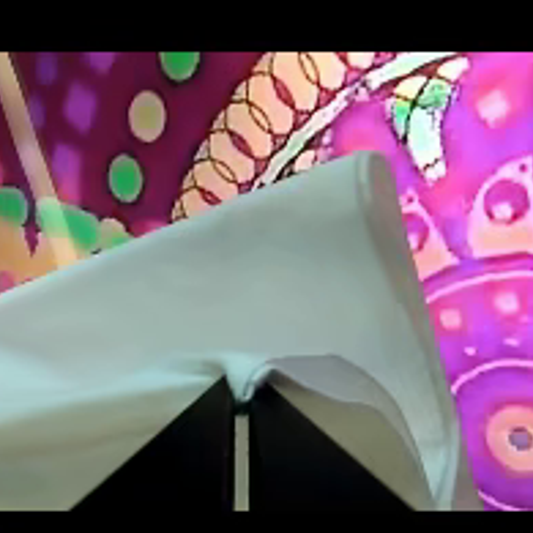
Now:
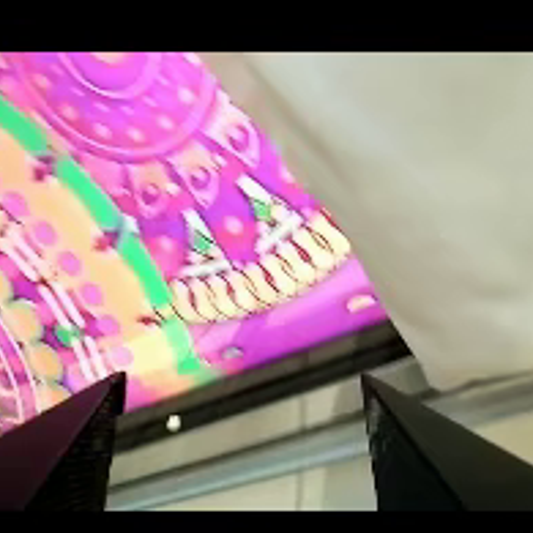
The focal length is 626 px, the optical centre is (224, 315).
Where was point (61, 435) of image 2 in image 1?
on the gripper
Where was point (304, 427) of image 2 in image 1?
out of view
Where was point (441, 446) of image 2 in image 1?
on the gripper
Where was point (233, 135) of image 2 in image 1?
out of view
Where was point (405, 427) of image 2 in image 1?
on the gripper
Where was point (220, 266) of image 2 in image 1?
out of view
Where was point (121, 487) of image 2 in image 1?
out of view
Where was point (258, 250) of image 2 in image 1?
out of view
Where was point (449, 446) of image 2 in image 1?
on the gripper
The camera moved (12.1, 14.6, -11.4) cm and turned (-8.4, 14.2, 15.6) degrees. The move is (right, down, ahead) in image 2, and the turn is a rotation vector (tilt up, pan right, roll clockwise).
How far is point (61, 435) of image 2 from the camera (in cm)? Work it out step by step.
Same point in image 1: it moves with the camera, so can't triangulate
Estimated depth ≈ 12.5 cm
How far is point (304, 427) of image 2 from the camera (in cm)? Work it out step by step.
Same point in image 1: out of view, so can't triangulate
Estimated depth ≈ 47.8 cm
